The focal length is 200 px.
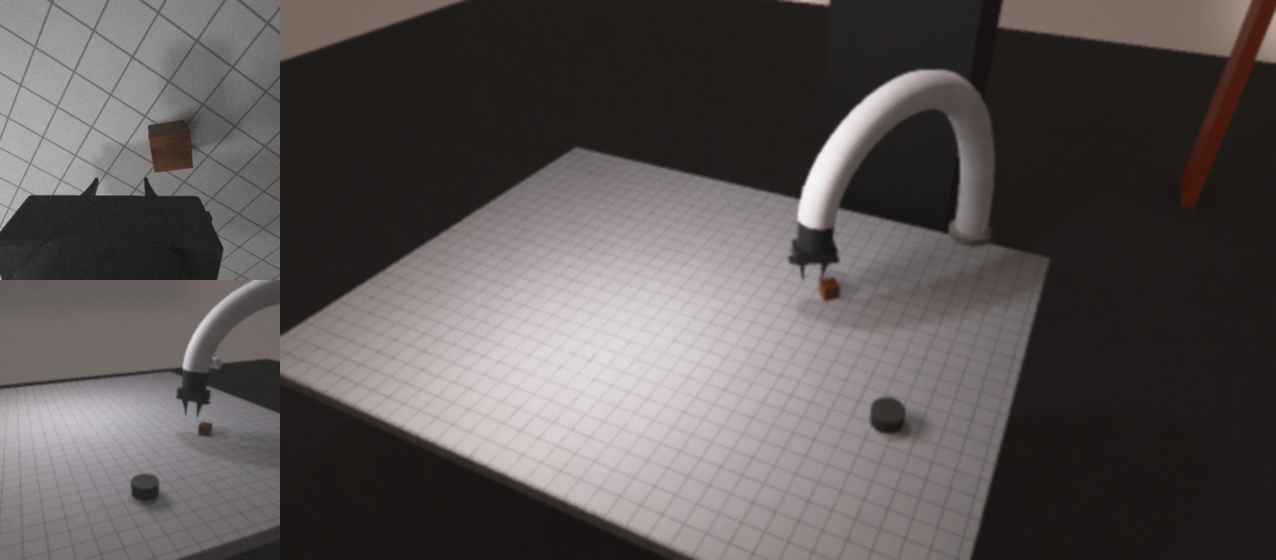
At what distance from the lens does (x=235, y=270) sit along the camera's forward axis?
253 mm

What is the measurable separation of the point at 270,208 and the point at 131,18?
0.220 meters

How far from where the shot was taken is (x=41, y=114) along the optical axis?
179mm

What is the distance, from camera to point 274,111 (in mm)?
175

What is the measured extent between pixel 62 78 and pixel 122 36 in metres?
0.059

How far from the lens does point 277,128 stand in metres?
0.181

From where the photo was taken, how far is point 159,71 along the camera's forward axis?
16.3 centimetres

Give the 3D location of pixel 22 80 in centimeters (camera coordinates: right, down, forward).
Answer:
(-10.1, -5.1, 16.8)

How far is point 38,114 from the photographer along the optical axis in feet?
0.589

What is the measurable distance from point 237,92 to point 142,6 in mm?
98

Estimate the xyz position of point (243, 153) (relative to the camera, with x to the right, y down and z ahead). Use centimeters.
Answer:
(9.3, 1.2, 19.1)

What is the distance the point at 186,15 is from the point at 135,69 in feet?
0.170

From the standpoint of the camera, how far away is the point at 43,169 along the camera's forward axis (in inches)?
7.96

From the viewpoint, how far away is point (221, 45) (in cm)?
15.6

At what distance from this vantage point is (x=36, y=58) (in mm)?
160

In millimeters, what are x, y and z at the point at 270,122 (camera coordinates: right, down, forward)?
(110, -15, 179)
